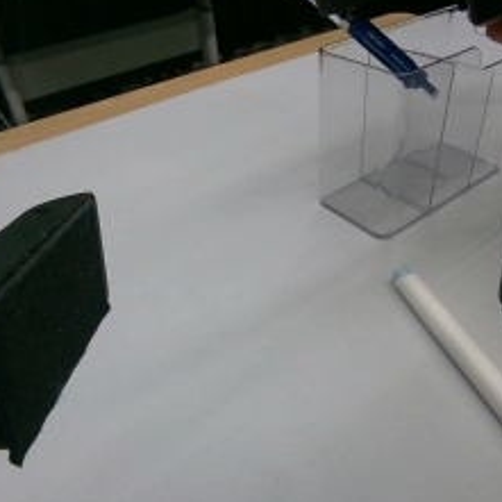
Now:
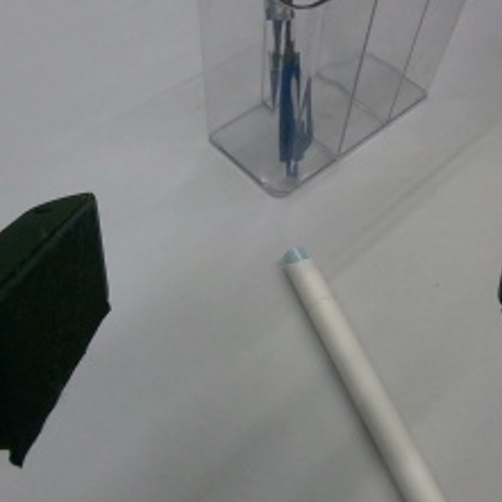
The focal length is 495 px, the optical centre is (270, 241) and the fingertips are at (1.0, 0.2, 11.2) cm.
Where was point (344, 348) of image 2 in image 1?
[453, 336]
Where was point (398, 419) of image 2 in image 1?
out of view
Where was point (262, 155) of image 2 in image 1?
[365, 211]
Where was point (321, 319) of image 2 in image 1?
[430, 317]
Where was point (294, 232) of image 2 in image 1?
[397, 264]
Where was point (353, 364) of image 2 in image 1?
[463, 348]
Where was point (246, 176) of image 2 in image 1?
[353, 226]
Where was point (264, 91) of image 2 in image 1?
[363, 171]
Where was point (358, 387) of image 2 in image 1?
[471, 366]
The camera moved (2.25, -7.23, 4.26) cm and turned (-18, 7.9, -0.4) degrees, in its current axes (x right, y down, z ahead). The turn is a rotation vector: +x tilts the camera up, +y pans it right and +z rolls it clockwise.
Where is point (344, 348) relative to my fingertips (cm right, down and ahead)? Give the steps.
Same point in image 1: (453, 336)
Lens distortion: small
With the camera's turn undone = (453, 336) rotated by (18, -7.9, 0.4) degrees = (377, 179)
Disparity in y = 179 − 348 = -169 px
Pixels from centre = 179 − 241 = -62 px
Depth = (focal length × move down − pixels from centre × move ahead) / disparity = (495 × (-7.23) − (-62) × 4.26) / (-169) = (-3578.85 − (-264.12)) / (-169) = -3314.73 / (-169) = 19.6 cm
Right of the camera = (x − centre x) × depth / focal length = (344 − 270) × 19.6 / 495 = 2.9 cm
Down from the camera = (y − centre y) × depth / focal length = (348 − 241) × 19.6 / 495 = 4.2 cm
From the fingertips = (right, down, depth) − fingertips = (2.9, 4.2, 19.6) − (1.0, 0.2, 11.2) = (1.9, 4.0, 8.4) cm
Would the fingertips close on that exact spot? no
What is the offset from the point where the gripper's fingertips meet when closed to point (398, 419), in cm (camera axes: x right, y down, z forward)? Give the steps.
Same point in image 1: out of view, so can't triangulate
Depth by eye ≈ 18.1 cm
Right of the camera = (x − centre x) × depth / focal length = (398 − 270) × 18.1 / 495 = 4.7 cm
Down from the camera = (y − centre y) × depth / focal length = (419 − 241) × 18.1 / 495 = 6.5 cm
From the fingertips = (right, down, depth) − fingertips = (4.7, 6.5, 18.1) − (1.0, 0.2, 11.2) = (3.7, 6.3, 6.9) cm
Would the fingertips close on that exact spot? no
